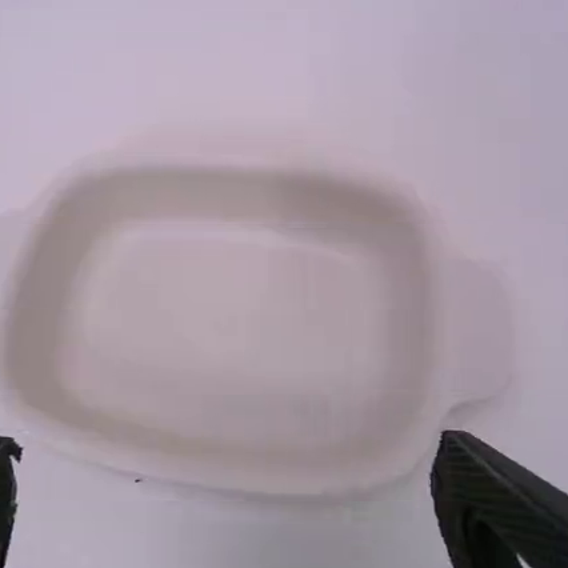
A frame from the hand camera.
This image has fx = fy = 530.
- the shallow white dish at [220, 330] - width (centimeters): 18.2
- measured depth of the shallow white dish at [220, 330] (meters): 0.256
